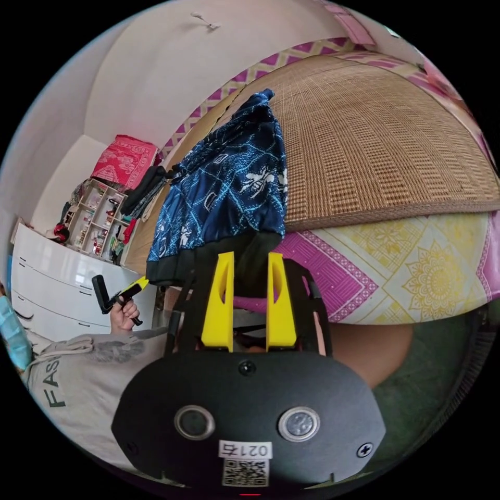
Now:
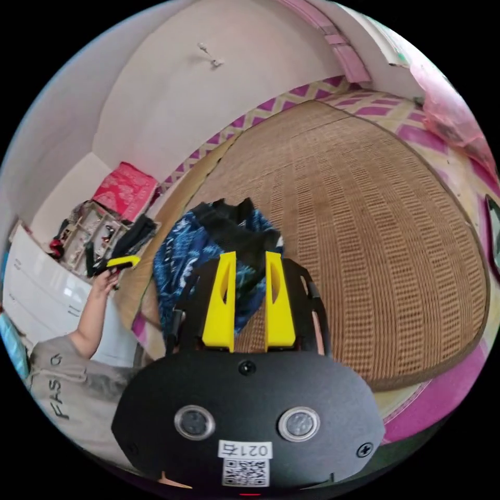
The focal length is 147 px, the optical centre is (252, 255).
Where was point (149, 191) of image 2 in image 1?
[150, 157]
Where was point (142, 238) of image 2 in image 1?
[152, 188]
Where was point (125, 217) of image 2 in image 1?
[128, 187]
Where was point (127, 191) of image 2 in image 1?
[127, 161]
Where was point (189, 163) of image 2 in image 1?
[190, 123]
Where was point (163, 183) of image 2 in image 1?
[163, 148]
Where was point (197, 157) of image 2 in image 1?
[198, 115]
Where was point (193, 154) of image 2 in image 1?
[194, 113]
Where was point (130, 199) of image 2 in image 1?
[131, 168]
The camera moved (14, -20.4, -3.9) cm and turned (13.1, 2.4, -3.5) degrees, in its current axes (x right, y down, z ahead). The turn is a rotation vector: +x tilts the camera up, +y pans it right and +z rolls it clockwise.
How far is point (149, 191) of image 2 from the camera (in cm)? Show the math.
Match in image 1: (150, 157)
Lens distortion: too large to triangulate
Depth ~ 267.8 cm
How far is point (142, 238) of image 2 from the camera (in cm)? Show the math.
Match in image 1: (152, 188)
Lens distortion: too large to triangulate
Depth ~ 107.0 cm
